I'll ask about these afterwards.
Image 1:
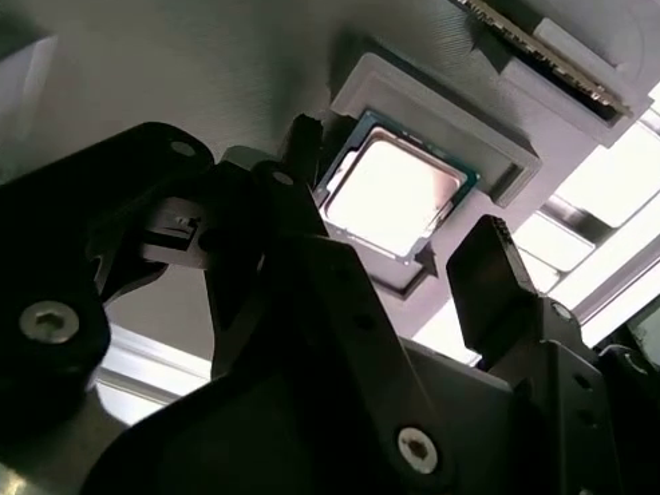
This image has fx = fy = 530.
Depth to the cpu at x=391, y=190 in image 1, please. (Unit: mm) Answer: 144 millimeters
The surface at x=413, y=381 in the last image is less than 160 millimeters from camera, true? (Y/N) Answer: Y
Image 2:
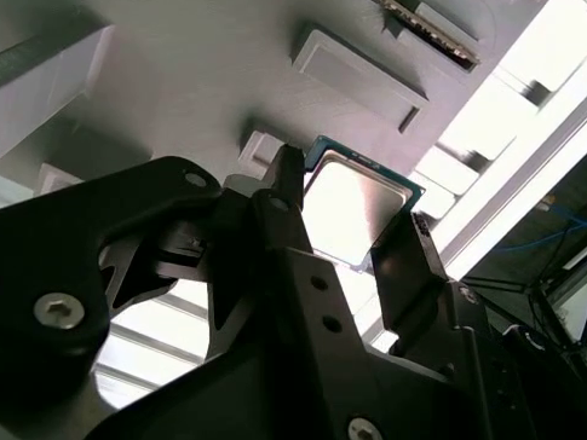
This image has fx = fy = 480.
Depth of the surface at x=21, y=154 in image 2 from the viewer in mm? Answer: 226 millimeters
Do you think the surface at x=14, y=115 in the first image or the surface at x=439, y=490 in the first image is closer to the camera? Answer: the surface at x=439, y=490 in the first image
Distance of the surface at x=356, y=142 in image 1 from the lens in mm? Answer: 138 millimeters
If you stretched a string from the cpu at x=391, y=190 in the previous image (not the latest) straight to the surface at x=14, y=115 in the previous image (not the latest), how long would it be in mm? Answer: 103 millimeters
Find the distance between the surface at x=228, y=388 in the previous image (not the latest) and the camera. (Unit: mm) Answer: 73 millimeters
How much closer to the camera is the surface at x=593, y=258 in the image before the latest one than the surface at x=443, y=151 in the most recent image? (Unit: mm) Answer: 46 millimeters
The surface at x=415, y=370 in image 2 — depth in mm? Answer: 87 millimeters
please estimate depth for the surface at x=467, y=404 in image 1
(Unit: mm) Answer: 84 millimeters
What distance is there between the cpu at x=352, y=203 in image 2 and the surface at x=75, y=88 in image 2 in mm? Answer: 125 millimeters
